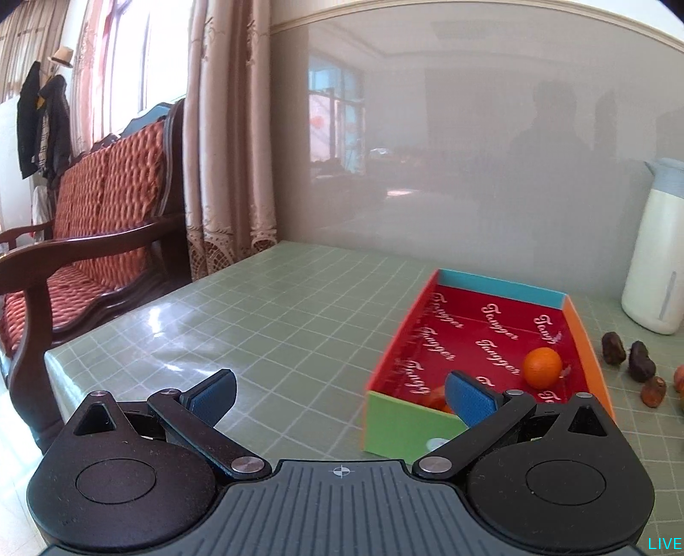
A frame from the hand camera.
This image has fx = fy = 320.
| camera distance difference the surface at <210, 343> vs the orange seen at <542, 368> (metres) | 0.081 |
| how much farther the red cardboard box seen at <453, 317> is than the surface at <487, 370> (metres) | 0.097 |
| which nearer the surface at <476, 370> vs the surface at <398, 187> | surface at <476, 370> |
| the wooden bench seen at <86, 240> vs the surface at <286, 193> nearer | wooden bench seen at <86, 240> |
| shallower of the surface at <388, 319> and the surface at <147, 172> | surface at <388, 319> |
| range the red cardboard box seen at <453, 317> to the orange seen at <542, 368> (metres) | 0.148 |
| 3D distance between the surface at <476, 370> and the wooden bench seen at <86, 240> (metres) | 0.701 |
